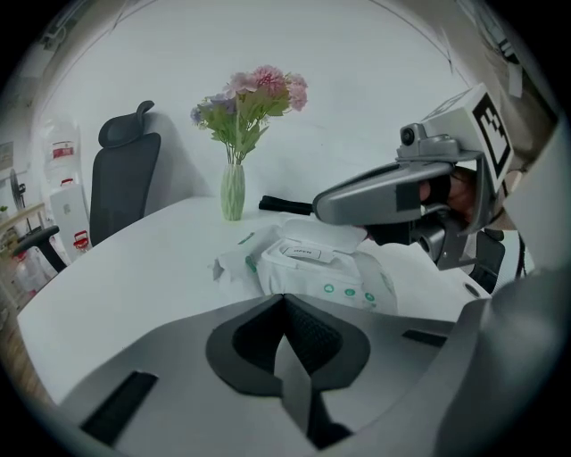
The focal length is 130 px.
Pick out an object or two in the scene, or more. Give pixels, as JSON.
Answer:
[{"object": "pack", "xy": [343, 285]}]

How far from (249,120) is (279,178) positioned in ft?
0.94

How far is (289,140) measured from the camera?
1.426 ft

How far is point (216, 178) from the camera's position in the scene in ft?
1.55

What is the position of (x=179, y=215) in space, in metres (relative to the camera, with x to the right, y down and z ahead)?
(-0.265, -0.034, 0.289)

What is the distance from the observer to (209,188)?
1.601ft

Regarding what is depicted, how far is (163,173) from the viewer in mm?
434

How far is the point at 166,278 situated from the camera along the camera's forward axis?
0.13m

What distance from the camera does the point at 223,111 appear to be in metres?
0.20

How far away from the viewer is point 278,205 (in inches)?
17.26

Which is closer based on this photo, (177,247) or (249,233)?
(177,247)

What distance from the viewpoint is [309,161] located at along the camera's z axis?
47.1 centimetres

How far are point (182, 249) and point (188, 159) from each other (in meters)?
0.44

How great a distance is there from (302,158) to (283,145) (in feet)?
0.28

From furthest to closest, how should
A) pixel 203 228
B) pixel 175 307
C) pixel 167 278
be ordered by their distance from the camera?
pixel 203 228, pixel 167 278, pixel 175 307

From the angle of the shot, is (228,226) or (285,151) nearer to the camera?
(228,226)

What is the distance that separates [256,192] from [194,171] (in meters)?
0.26

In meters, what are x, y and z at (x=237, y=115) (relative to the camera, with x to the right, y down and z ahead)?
(-0.084, -0.202, 0.191)
